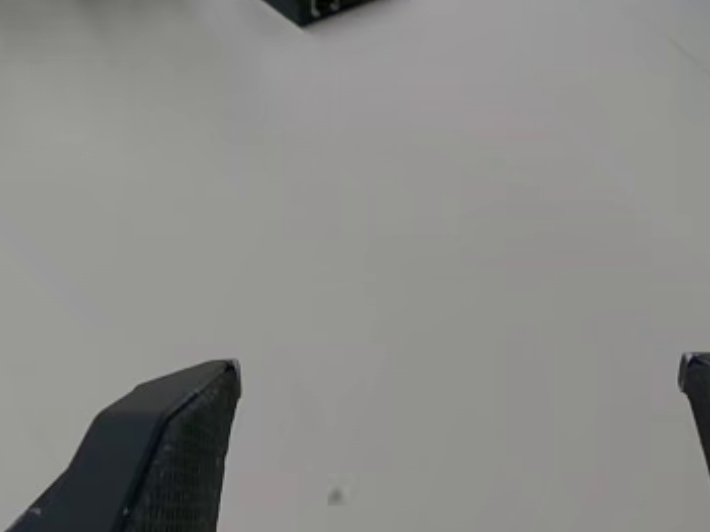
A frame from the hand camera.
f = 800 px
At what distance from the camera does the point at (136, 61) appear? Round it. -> 34 cm
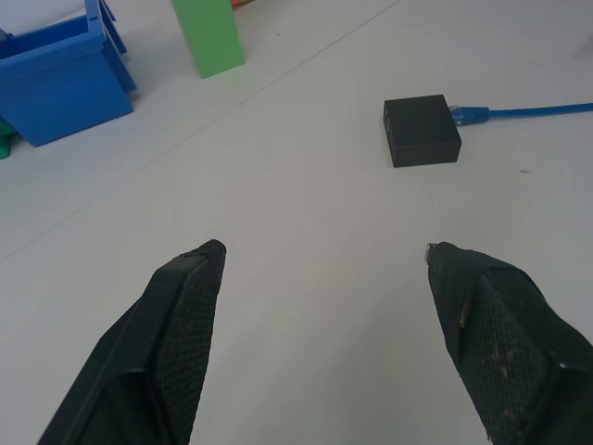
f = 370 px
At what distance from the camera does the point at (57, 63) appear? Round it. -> 31 cm
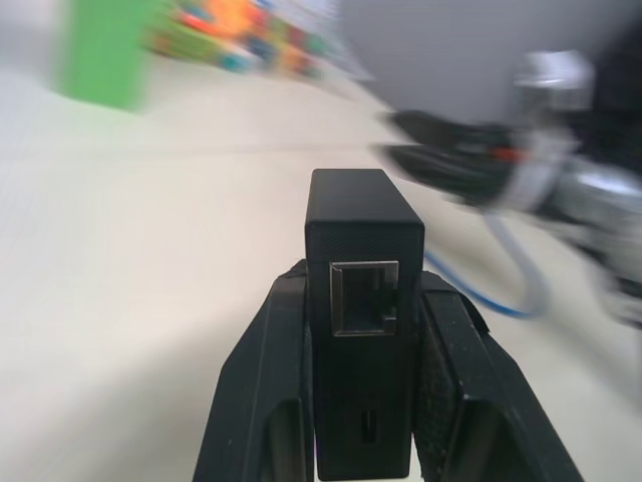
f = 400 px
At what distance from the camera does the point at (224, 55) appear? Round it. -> 47 cm
